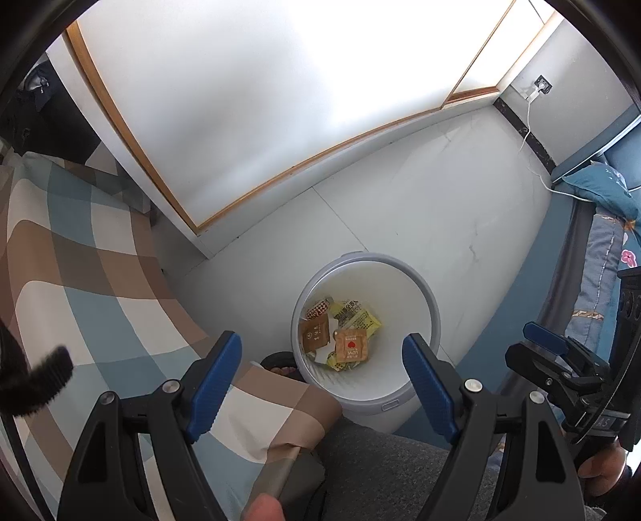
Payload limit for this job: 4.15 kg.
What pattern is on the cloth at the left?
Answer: Large checks in brown, blue and cream
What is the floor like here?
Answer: The floor is covered in pale, glossy tiles with faint marble-like veins.
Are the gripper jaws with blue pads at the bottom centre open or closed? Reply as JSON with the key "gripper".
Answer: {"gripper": "open"}
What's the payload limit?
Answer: The payload limit for this job is 4.15 kg.
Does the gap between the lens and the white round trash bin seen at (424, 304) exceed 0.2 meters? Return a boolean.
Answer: true
